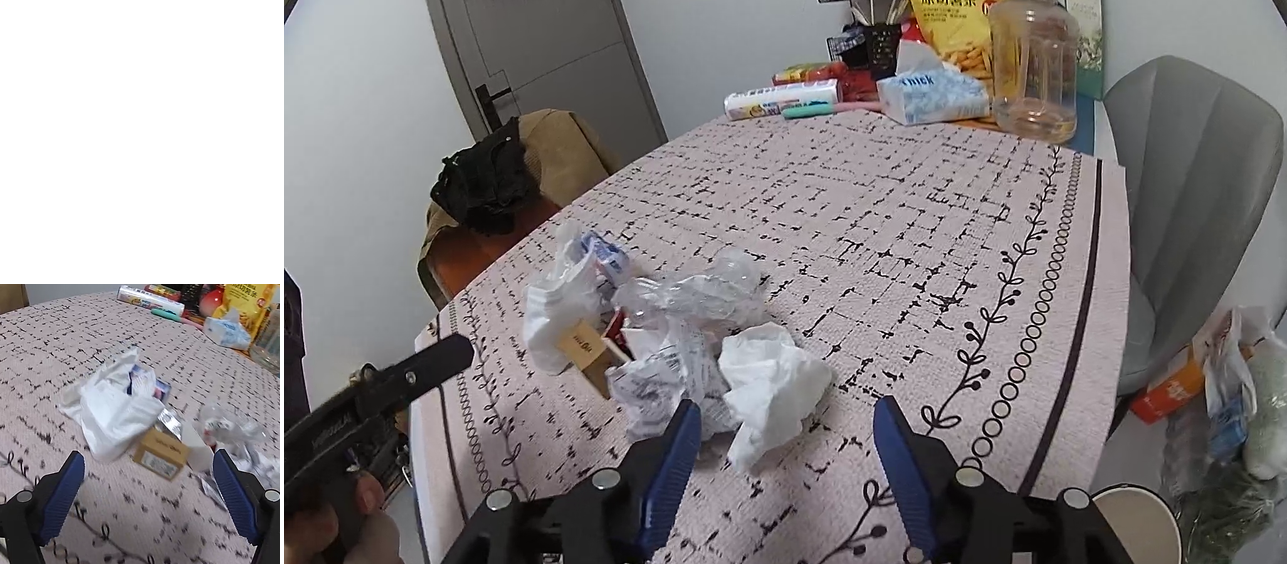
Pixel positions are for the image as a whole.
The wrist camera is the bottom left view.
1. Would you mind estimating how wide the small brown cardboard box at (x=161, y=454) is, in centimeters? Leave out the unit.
4.5
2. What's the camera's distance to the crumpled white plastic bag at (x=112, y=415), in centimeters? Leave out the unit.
18.7
